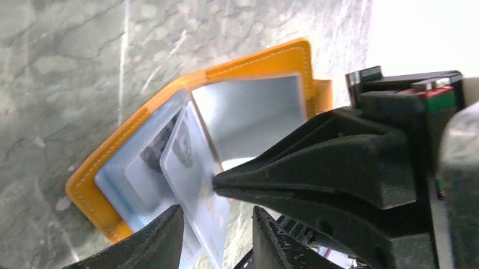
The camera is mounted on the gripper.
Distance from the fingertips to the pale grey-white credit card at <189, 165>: 0.036 m.
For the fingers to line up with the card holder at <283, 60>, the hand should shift 0.036 m to the right.
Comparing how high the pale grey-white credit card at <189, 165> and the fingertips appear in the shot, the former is higher.
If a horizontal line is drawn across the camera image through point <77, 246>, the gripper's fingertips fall above it.
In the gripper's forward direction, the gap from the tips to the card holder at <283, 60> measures 0.086 m.
